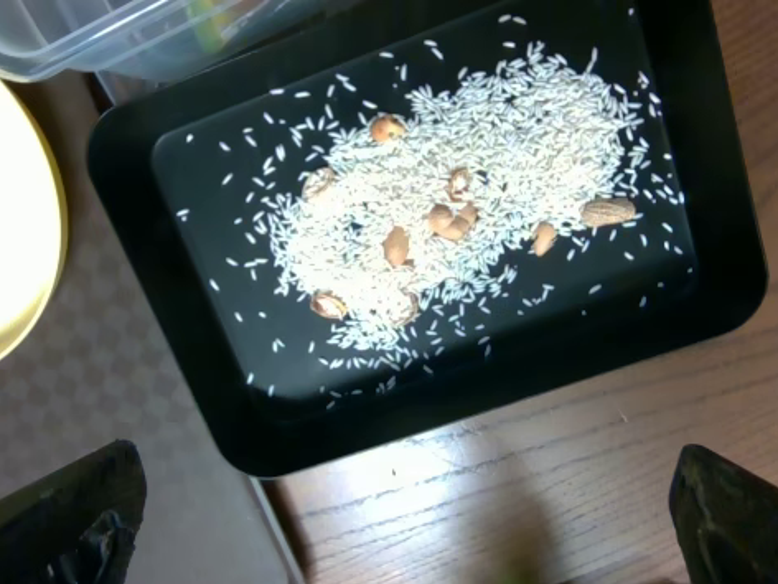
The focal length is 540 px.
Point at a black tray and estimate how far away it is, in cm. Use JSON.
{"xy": [162, 165], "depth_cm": 27.1}
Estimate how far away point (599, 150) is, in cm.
26.6
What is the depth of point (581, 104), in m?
0.262
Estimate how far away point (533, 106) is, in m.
0.262
